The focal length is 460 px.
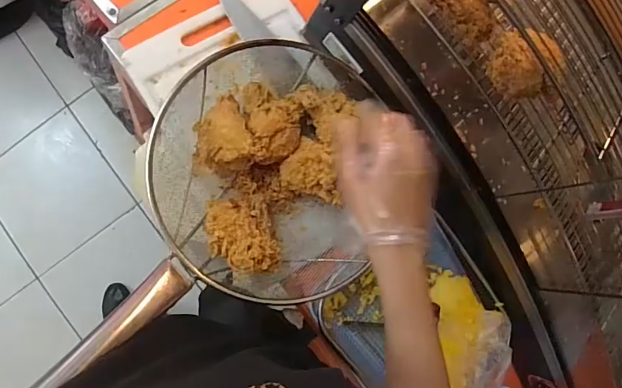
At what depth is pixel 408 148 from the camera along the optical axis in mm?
408

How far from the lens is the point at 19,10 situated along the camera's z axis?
3.998 feet

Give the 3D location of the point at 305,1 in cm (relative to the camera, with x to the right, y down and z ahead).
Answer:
(0.5, -27.9, 62.5)

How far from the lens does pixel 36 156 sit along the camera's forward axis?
4.154 ft

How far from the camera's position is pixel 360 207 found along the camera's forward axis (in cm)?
40.7

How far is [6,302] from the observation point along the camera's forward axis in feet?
3.863

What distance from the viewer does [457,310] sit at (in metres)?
0.606

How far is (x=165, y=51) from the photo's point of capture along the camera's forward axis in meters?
0.541

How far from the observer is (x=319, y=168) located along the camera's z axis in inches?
20.16

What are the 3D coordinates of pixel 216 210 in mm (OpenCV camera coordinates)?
(-102, 18, 486)

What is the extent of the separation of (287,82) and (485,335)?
1.448ft

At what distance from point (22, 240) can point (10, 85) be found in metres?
0.540

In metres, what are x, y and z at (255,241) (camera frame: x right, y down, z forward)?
(-0.057, 0.049, 0.466)

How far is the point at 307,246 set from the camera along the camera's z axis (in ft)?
1.783
